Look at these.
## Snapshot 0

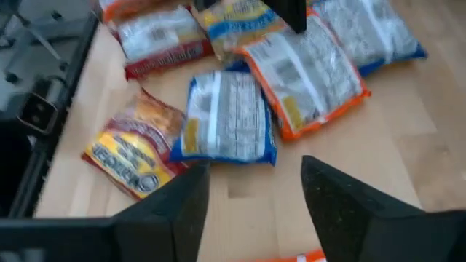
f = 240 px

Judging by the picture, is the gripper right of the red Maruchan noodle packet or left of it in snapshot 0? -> Right.
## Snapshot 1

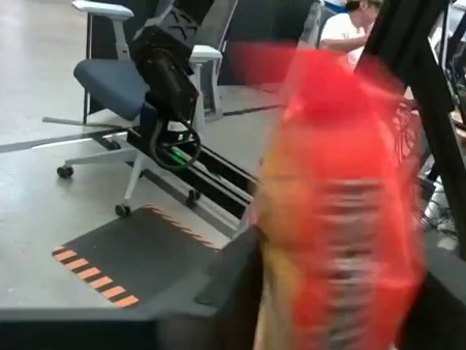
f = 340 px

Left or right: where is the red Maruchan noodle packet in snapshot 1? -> Right.
